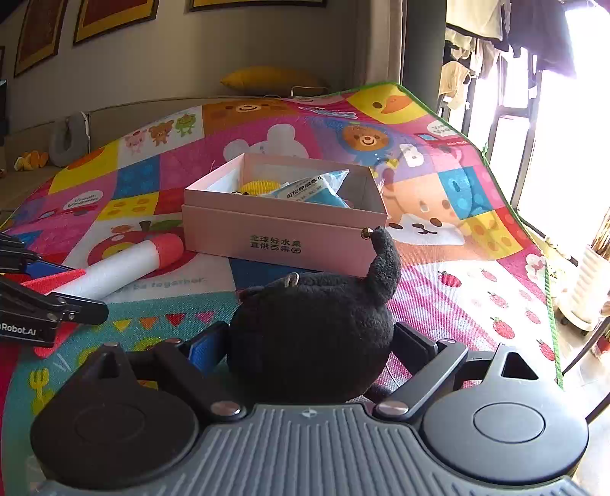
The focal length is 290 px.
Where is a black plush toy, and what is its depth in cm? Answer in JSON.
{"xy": [313, 324], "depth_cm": 10.8}
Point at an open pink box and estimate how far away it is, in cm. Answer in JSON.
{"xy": [275, 233], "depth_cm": 26.1}
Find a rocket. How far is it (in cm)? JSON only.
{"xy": [126, 263], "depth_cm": 20.2}
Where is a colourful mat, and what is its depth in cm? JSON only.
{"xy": [477, 237], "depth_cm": 42.5}
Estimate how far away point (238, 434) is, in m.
0.049
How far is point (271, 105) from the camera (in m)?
0.548
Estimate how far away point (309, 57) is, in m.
1.084
